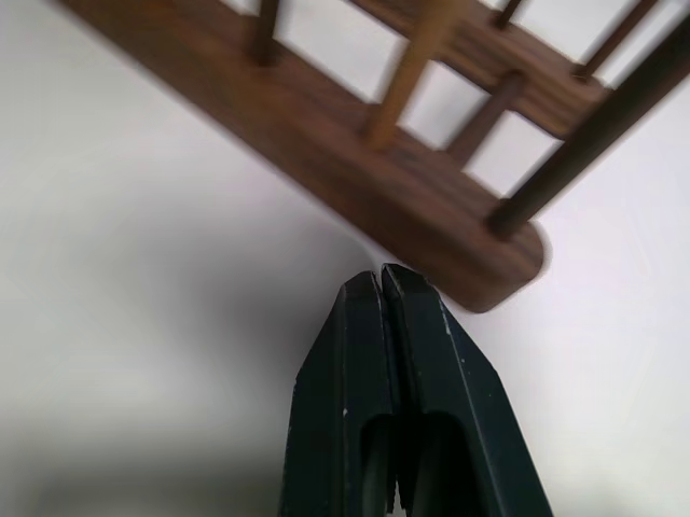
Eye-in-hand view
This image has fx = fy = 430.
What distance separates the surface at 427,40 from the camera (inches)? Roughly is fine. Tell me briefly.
Seen from the camera, the surface at 427,40 lies at a depth of 3 inches.
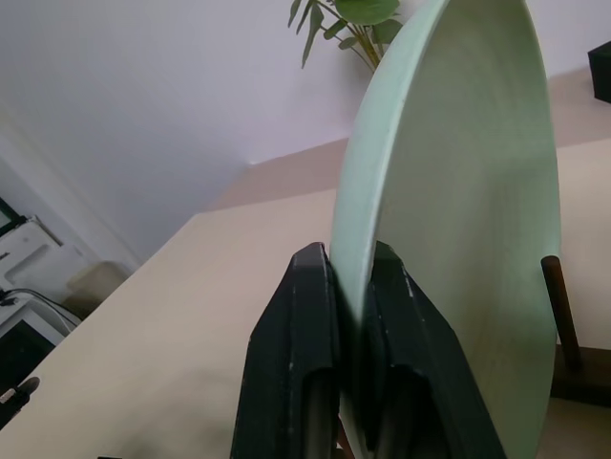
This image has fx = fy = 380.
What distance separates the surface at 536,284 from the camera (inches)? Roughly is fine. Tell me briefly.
Seen from the camera, the surface at 536,284 lies at a depth of 8 inches.
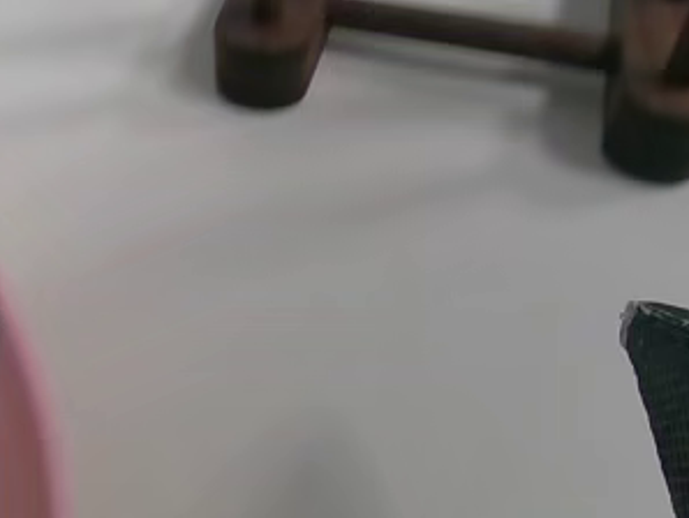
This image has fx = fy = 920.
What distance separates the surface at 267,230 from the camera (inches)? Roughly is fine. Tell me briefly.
Seen from the camera, the surface at 267,230 lies at a depth of 7 inches.
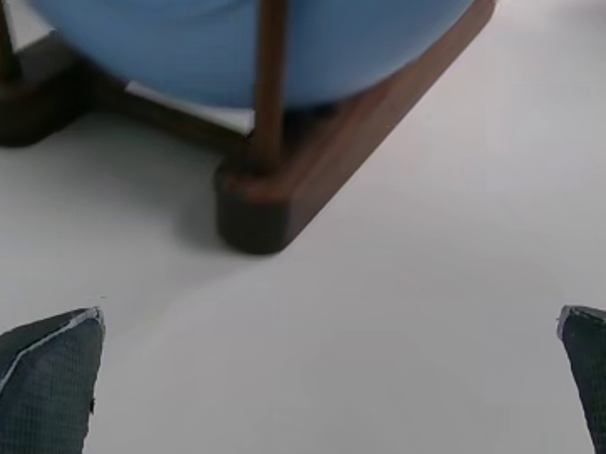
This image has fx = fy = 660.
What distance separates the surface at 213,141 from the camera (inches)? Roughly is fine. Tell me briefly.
Seen from the camera, the surface at 213,141 lies at a depth of 8 inches.
